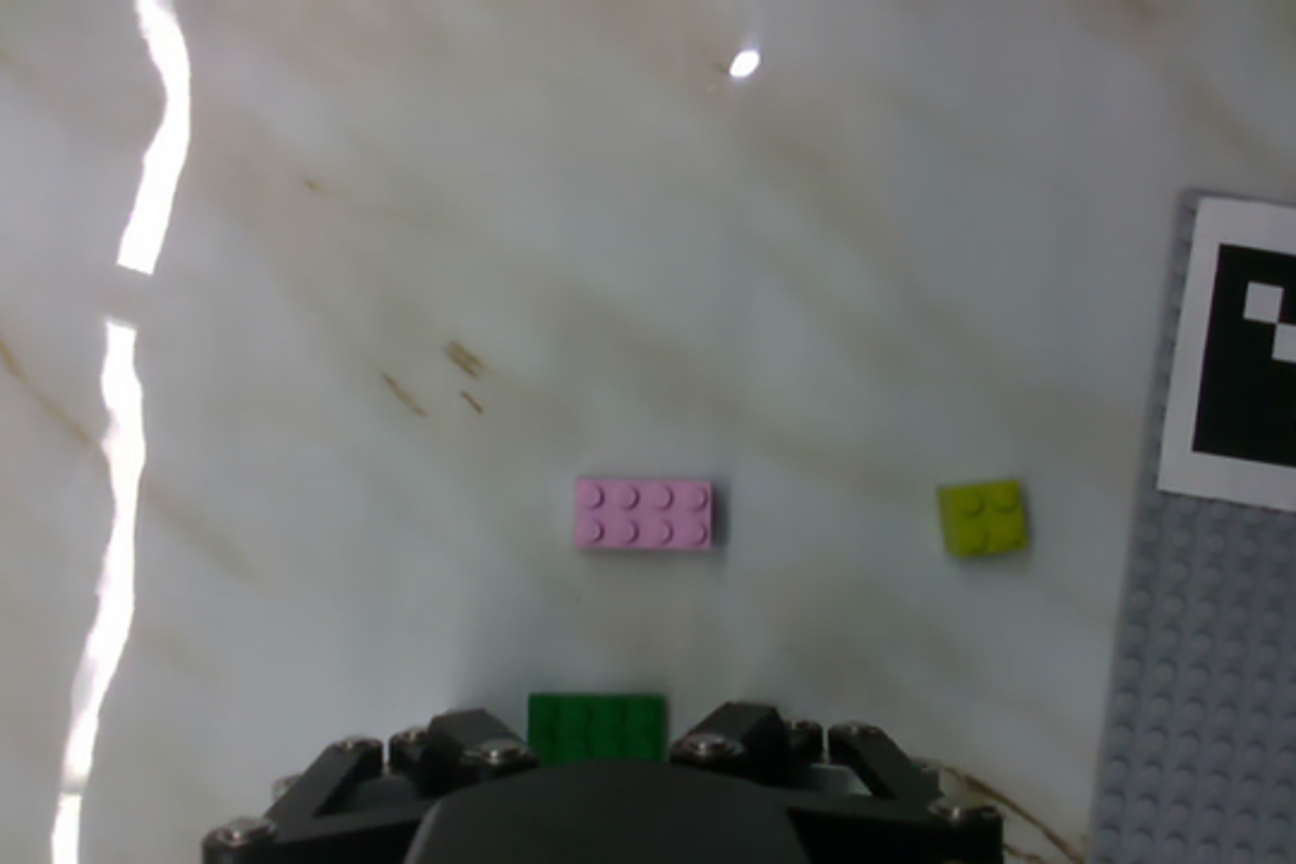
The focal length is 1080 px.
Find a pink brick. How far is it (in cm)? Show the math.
Position in the image: (634, 514)
Edges: (577, 513), (711, 513)
Span in the image = 711 - 577 = 134 px
Actual span: about 3.1 cm
Depth = focal length * actual span / span in the image = 1080 * 3.1 / 134 = 25.0 cm
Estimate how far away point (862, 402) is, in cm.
26.0
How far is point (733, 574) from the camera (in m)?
0.259
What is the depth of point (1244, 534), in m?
0.259
